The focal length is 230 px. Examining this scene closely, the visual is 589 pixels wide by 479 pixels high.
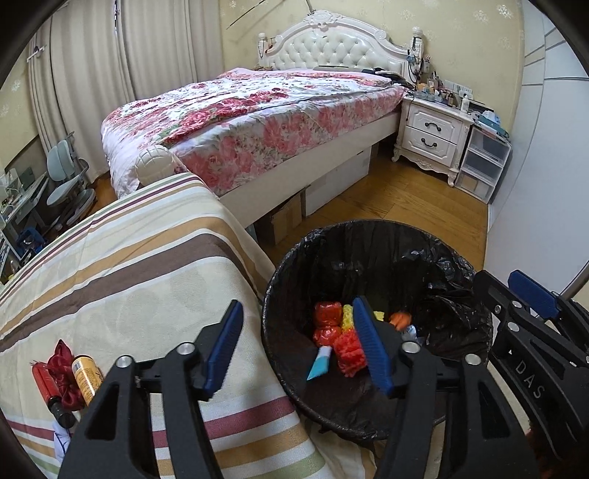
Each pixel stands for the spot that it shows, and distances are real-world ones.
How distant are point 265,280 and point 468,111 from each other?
182.5 centimetres

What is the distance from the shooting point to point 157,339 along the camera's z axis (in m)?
0.129

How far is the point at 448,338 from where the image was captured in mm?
243

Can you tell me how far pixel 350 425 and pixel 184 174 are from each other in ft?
1.209

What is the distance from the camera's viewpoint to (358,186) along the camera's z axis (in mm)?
1344

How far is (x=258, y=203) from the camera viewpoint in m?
0.765

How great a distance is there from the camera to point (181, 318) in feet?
0.464

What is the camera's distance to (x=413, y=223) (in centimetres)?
111.5

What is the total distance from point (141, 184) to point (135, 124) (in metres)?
0.570

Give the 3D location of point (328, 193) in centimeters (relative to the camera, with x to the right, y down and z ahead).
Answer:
(16.4, -28.9, 118.5)

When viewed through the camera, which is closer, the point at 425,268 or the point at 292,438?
the point at 292,438

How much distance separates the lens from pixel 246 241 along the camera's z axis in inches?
11.76

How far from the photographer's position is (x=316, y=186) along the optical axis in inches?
42.14

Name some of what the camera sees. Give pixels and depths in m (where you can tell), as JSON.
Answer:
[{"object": "red ribbon bow", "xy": [64, 372]}, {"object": "striped cloth-covered counter", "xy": [147, 287], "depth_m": 0.157}, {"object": "bed", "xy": [258, 122], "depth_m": 0.578}]

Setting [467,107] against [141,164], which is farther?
[467,107]

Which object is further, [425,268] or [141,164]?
[141,164]

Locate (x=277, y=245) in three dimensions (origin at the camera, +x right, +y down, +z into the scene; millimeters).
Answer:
(-93, -11, 1037)

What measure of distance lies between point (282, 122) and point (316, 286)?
0.567 meters
